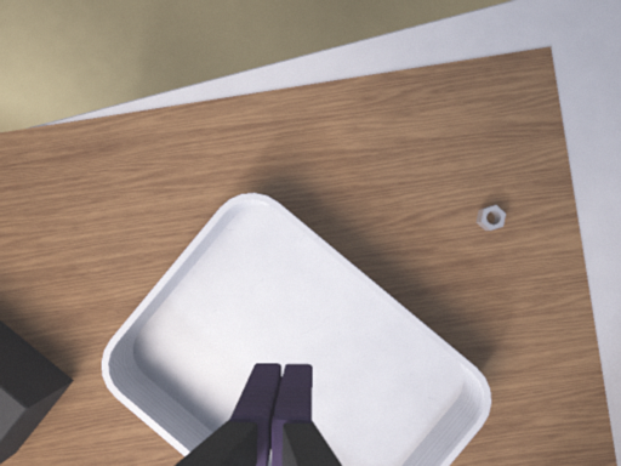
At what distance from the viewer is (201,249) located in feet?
0.826

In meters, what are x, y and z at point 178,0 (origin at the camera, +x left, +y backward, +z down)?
(0.439, -1.198, -0.775)

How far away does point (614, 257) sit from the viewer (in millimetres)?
266

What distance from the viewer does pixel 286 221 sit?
266 millimetres

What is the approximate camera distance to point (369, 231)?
26.8 cm

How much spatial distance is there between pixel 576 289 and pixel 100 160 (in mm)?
368

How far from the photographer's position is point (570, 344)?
265 millimetres

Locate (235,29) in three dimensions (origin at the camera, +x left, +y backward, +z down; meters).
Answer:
(0.248, -1.194, -0.676)

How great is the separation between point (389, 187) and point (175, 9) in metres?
1.278

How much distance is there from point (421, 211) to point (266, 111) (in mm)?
138

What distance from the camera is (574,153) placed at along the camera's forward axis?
26.7 cm

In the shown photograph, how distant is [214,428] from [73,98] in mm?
1322

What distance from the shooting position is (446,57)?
269 millimetres

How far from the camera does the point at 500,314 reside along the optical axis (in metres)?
0.266
